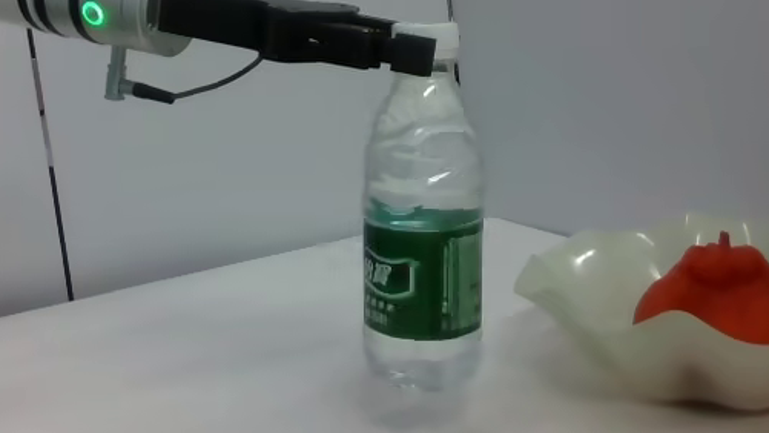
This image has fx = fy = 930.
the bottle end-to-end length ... 7.1 inches
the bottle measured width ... 2.3 inches
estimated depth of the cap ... 17.8 inches
